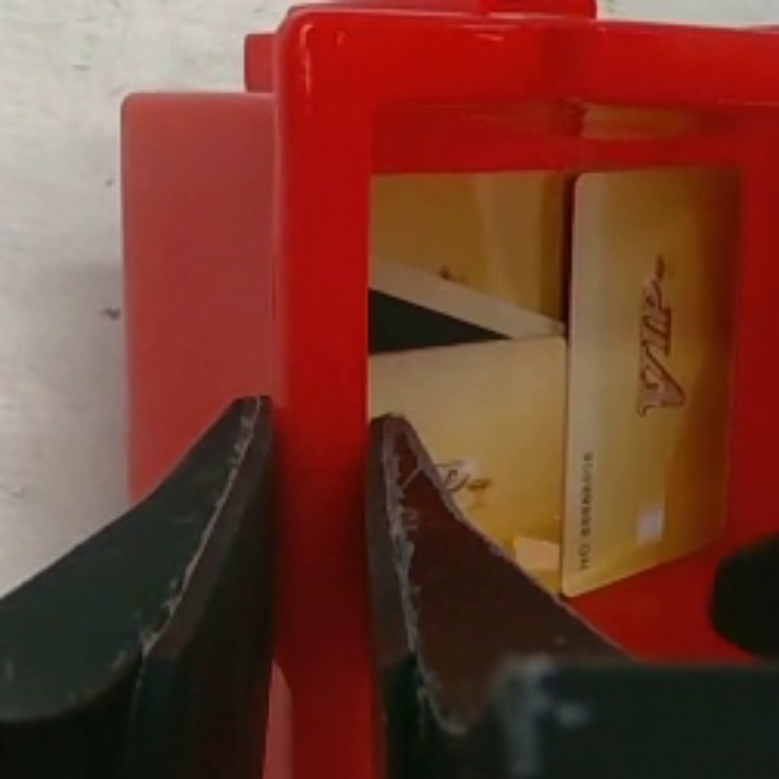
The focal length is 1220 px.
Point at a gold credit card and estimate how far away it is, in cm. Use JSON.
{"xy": [653, 230], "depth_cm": 25.2}
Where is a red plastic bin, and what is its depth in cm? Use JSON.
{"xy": [227, 323], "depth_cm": 17.0}
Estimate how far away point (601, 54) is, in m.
0.14
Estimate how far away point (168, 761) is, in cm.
7.2
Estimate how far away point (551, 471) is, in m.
0.24
